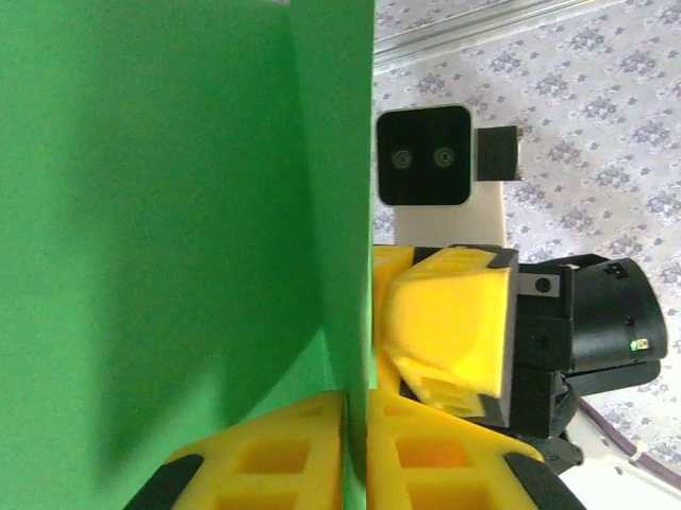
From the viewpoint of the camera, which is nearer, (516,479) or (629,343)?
(516,479)

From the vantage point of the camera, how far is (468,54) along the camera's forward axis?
71.8 centimetres

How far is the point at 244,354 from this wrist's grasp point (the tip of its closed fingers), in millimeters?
42

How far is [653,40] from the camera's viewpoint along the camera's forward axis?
62.4 centimetres

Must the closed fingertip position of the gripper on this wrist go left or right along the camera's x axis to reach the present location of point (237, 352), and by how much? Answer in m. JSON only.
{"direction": "left", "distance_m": 0.033}

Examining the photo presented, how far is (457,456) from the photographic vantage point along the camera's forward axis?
6.8 centimetres

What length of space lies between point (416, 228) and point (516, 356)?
0.071 meters

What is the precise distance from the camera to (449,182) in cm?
17.5

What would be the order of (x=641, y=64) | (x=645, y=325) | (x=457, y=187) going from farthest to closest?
(x=641, y=64) > (x=645, y=325) > (x=457, y=187)

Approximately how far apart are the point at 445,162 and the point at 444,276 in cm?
8.3

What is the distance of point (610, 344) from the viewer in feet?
0.696

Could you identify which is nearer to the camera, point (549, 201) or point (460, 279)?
point (460, 279)

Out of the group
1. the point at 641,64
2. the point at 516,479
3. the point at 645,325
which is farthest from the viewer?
the point at 641,64

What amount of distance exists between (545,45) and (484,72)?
0.338 feet

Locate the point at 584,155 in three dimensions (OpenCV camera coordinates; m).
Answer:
(0.386, -0.162, 0.669)

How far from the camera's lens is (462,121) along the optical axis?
167 mm

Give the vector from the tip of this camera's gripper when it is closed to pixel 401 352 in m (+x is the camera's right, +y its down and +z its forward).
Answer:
(0.012, -0.012, 0.005)

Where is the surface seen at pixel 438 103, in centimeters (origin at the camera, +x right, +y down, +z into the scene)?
(16.5, -26.9, 73.6)

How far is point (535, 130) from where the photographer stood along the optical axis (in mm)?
694

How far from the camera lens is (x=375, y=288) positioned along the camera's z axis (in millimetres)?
121

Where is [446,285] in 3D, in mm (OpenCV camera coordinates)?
(25, 7, 102)

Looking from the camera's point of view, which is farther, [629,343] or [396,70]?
[396,70]

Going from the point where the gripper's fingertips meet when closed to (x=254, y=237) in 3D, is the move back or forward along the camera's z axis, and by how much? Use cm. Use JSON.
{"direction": "forward", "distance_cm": 2.4}

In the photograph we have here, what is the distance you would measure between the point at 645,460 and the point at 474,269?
292 mm

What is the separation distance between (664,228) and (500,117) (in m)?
0.300

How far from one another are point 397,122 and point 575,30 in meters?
0.684

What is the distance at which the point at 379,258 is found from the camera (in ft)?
0.442
